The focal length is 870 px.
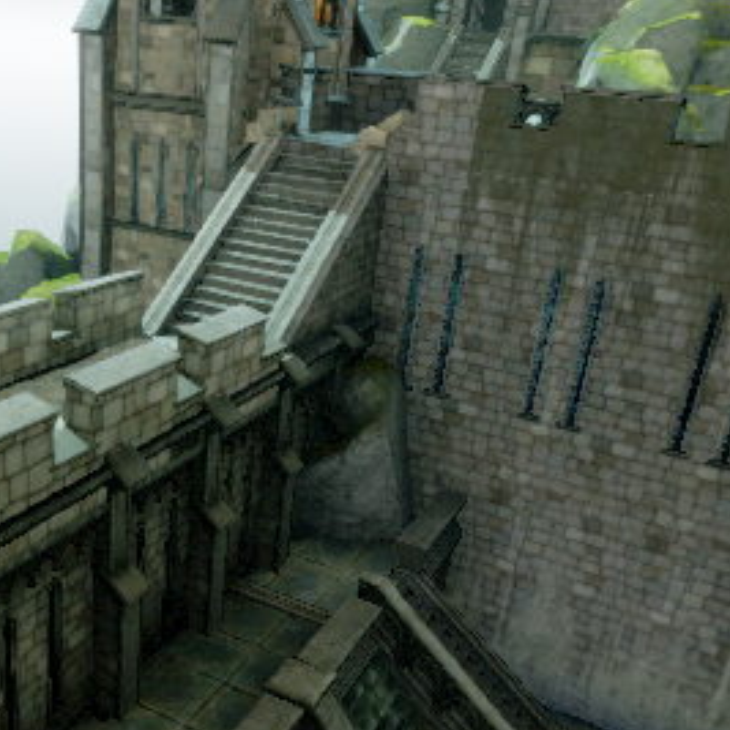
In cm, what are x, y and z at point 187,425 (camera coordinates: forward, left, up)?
(1442, 306, -104)

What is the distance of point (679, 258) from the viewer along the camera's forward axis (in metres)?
19.7

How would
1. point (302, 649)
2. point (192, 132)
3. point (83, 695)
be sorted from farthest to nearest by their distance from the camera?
point (192, 132) > point (302, 649) > point (83, 695)

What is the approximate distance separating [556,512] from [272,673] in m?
8.88

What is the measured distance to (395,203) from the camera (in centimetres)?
2164

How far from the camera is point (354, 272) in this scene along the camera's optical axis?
20928 mm

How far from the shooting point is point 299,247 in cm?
2020

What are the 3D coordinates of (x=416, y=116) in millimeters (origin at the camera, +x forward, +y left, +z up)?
(20937, -1008, 5660)

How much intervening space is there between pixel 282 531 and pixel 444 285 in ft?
23.5

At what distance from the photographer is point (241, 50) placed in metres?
22.6

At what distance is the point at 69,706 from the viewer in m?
13.4

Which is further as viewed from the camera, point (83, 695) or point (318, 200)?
point (318, 200)

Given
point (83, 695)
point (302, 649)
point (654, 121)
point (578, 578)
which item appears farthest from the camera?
point (578, 578)

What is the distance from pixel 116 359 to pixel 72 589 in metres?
3.64

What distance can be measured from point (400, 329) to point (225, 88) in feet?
25.1

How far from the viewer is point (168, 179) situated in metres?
24.5

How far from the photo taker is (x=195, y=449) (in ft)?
49.6

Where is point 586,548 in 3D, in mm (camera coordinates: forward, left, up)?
(21727, -5072, -4433)

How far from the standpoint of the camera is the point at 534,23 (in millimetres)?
50102

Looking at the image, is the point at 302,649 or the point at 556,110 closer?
the point at 302,649

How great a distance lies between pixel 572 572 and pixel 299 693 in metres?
9.74

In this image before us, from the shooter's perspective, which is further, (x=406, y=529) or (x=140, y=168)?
(x=140, y=168)

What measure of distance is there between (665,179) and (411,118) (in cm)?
582
